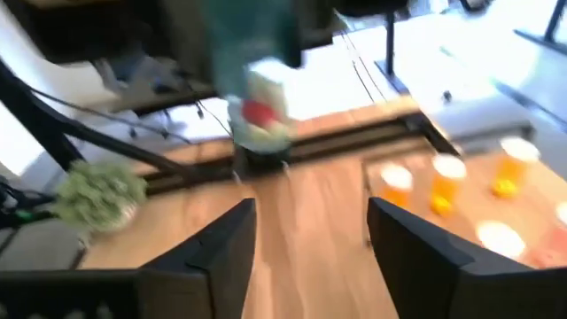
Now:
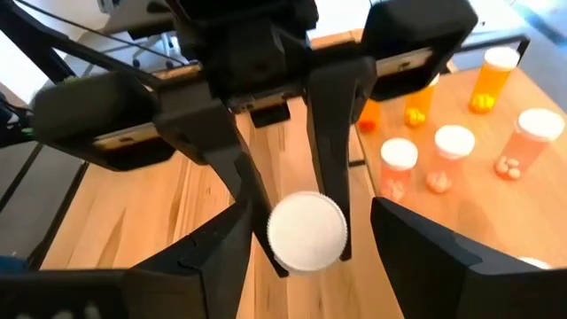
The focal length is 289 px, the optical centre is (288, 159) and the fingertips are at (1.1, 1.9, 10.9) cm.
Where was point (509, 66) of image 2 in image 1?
[531, 158]
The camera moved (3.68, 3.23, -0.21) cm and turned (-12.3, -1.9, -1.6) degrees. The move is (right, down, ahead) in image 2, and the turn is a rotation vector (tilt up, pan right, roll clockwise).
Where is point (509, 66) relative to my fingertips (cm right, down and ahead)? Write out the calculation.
In image 1: (531, 158)
Lens distortion: small
With the camera's turn undone = (531, 158) rotated by (12.3, 1.9, 1.6) degrees = (554, 101)
Disparity in x = 554 - 509 = 45 px
Pixels from centre = 554 - 288 = 266 px
Depth = (focal length * move right - pixels from centre * move ahead) / disparity = (289 * 3.68 - 266 * (-0.21)) / 45 = (1063.52 - (-55.86)) / 45 = 1119.38 / 45 = 24.9 cm
Right of the camera: about 19.3 cm
Down from the camera: about -8.2 cm
From the fingertips = (right, down, depth) - fingertips = (19.3, -8.2, 24.9) - (1.1, 1.9, 10.9) = (18.2, -10.1, 14.0) cm
Between the fingers? no
